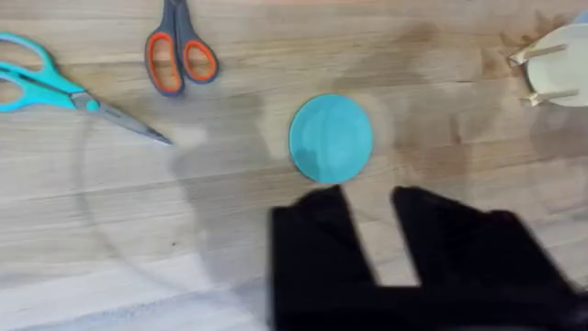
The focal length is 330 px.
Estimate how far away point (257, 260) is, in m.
0.429
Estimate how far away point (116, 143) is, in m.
0.375
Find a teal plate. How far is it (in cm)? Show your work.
Pixel: (332, 125)
Edge pixels: (289, 138), (371, 138)
Span in the image = 371 − 289 = 82 px
Real span ≈ 11.2 cm
Depth = focal length × real span ÷ span in the image = 330 × 11.2 ÷ 82 = 45.1 cm
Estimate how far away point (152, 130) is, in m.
0.382
